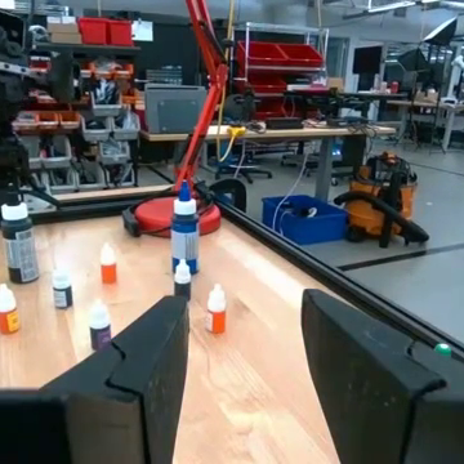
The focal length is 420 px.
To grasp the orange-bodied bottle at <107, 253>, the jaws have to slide left.
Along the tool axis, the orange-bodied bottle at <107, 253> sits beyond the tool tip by 0.372 m.
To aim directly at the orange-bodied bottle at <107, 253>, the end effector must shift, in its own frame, down.
